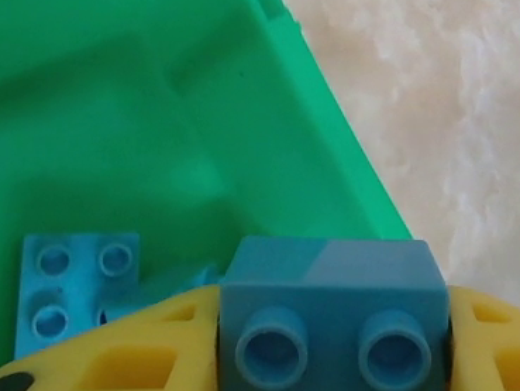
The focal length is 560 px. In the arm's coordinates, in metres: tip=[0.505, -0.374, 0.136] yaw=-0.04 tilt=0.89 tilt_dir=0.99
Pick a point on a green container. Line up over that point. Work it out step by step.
Green container: pixel (100, 98)
Spot straight below the gripper: (333, 318)
Offset right in the picture ~ -0.024 m
Offset up in the picture ~ 0.064 m
Picture right, in the arm's axes = (cos(yaw), sin(yaw)) = (cos(-0.04), sin(-0.04)) = (0.999, -0.040)
Picture up, in the arm's axes = (-sin(yaw), cos(yaw)) = (0.040, 0.999)
Move = offset right * picture right + offset up * picture up = -0.024 * (0.999, -0.040) + 0.064 * (0.040, 0.999) = (-0.021, 0.065) m
Target = tip + move = (0.505, -0.374) + (-0.021, 0.065) = (0.484, -0.309) m
Length of the move = sqrt((-0.021)**2 + 0.065**2) = 0.068 m
Lined up before the move (within 0.02 m)? 0.068 >= 0.02, so no
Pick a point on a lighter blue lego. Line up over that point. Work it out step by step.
Lighter blue lego: pixel (78, 288)
Spot straight below the gripper: (333, 318)
Offset right in the picture ~ -0.027 m
Offset up in the picture ~ 0.002 m
Picture right, in the arm's axes = (cos(yaw), sin(yaw)) = (cos(-0.04), sin(-0.04)) = (0.999, -0.040)
Picture up, in the arm's axes = (-sin(yaw), cos(yaw)) = (0.040, 0.999)
Move = offset right * picture right + offset up * picture up = -0.027 * (0.999, -0.040) + 0.002 * (0.040, 0.999) = (-0.027, 0.003) m
Target = tip + move = (0.505, -0.374) + (-0.027, 0.003) = (0.478, -0.371) m
Length of the move = sqrt((-0.027)**2 + 0.003**2) = 0.027 m
Lined up before the move (within 0.02 m)? 0.027 >= 0.02, so no
